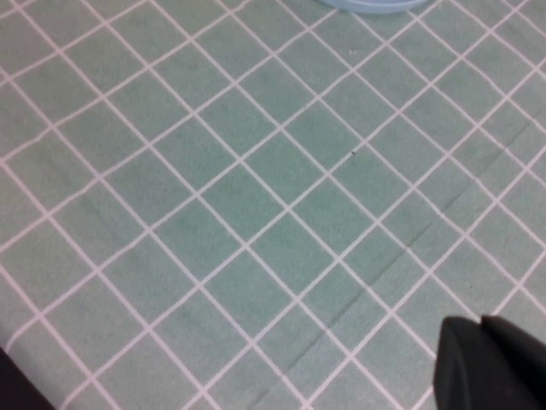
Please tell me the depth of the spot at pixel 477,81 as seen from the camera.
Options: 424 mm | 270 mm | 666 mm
424 mm

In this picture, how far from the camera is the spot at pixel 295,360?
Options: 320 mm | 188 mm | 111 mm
320 mm

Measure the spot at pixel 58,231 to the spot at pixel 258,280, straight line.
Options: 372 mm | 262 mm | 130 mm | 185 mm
130 mm

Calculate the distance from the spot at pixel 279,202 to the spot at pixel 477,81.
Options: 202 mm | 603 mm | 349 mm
202 mm

